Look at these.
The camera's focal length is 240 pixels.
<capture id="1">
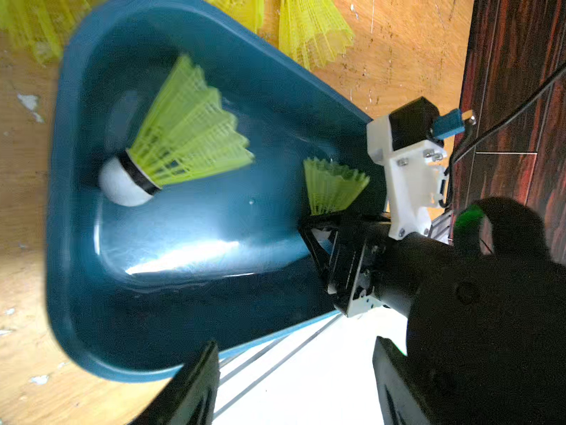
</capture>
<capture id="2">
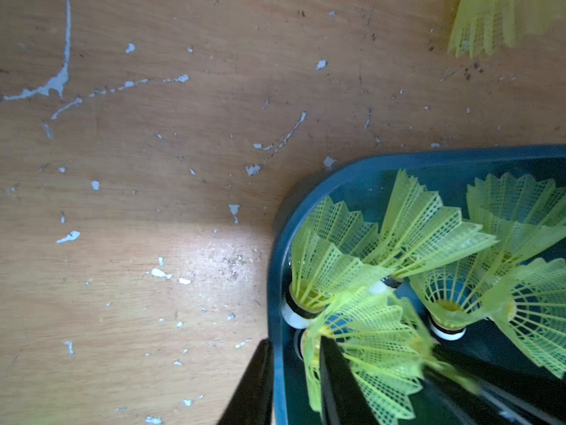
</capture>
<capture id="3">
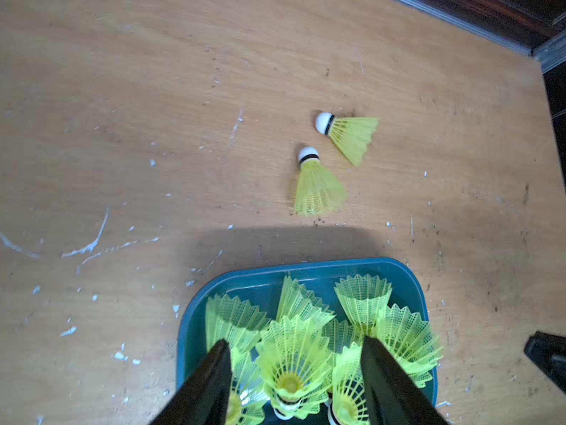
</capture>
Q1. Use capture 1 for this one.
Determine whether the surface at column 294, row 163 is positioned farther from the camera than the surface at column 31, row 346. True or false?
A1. True.

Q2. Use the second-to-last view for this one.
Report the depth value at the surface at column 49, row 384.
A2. Maybe 15.8cm.

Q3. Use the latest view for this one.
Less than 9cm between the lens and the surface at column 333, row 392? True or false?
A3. False.

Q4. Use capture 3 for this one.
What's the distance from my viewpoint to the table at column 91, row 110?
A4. Estimated at 26.4cm.

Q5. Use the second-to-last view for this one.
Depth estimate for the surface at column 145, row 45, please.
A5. Estimated at 12.3cm.

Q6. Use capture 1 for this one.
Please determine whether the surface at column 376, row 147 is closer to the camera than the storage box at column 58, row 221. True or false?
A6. False.

